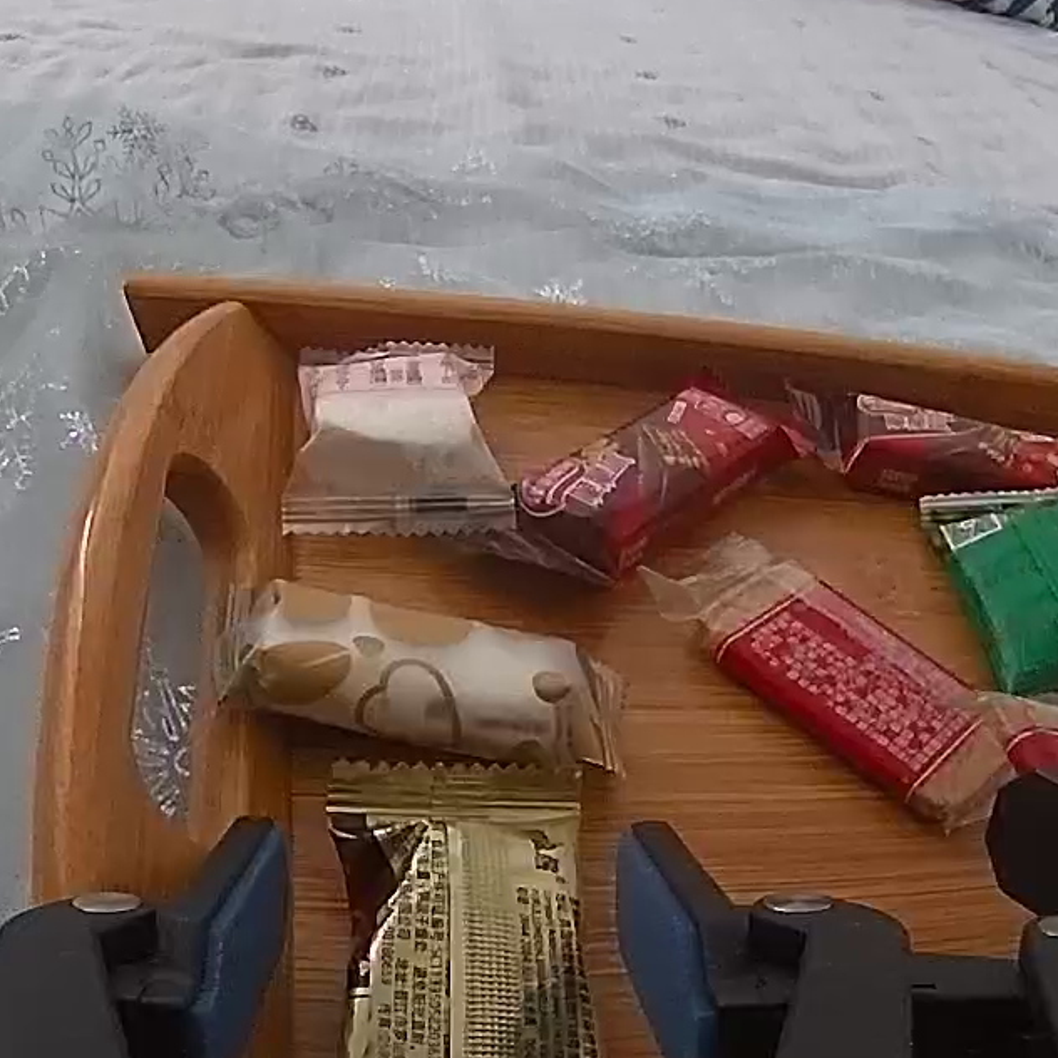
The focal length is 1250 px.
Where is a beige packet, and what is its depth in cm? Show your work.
Pixel: (421, 672)
Edge pixels: (230, 636), (611, 722)
Apparent size = √((611 - 230)² + (722 - 636)²) = 391 px
Real size ≈ 6.5 cm
Distance = focal length · real size / apparent size = 1250 · 6.5 / 391 = 20.8 cm
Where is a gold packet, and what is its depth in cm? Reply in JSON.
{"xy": [471, 998], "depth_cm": 15.9}
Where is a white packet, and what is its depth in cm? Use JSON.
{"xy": [387, 446], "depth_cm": 25.1}
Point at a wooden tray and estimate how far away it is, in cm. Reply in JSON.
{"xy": [69, 663], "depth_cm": 16.9}
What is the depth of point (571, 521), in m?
0.25
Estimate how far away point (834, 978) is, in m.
0.09
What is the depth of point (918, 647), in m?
0.25
